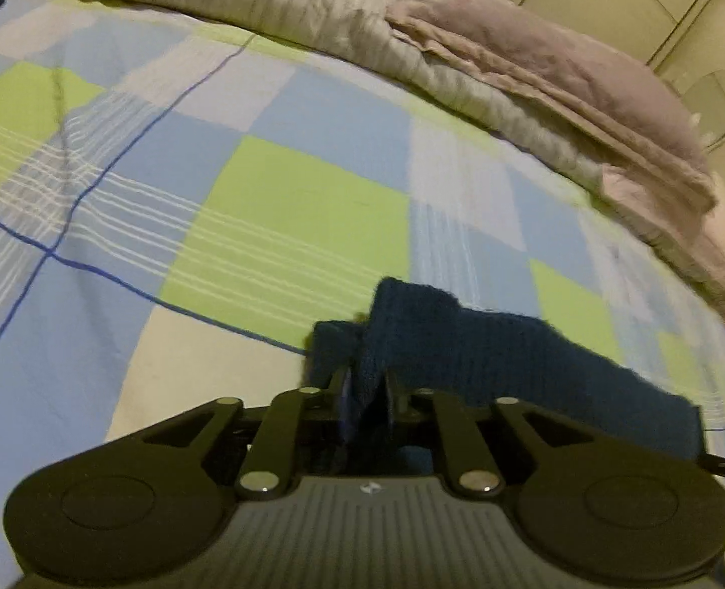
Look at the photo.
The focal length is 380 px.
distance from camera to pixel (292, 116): 326 mm
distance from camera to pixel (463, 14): 419 mm
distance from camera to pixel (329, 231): 262 mm
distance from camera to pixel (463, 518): 50 mm
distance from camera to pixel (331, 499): 57 mm
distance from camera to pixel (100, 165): 203 mm
